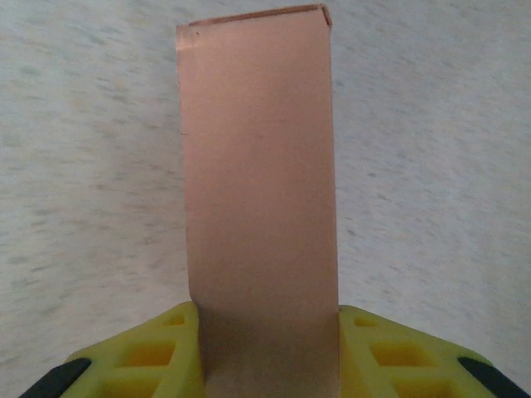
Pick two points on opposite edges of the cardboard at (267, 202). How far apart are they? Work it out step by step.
Actual span ≈ 4.0 cm
Edges: (185, 205), (334, 201)
Apparent span = sqrt((334 - 185)^2 + (205 - 201)^2) = 149 px
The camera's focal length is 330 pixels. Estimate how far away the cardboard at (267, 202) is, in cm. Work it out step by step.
Distance from the camera = focal length * actual span / apparent span = 330 * 4.0 / 149 = 8.9 cm
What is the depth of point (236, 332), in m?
0.088
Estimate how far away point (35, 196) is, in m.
0.162
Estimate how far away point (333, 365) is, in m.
0.086
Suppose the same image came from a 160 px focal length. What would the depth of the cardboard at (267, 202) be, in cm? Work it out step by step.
Distance from the camera = focal length * actual span / apparent span = 160 * 4.0 / 149 = 4.3 cm
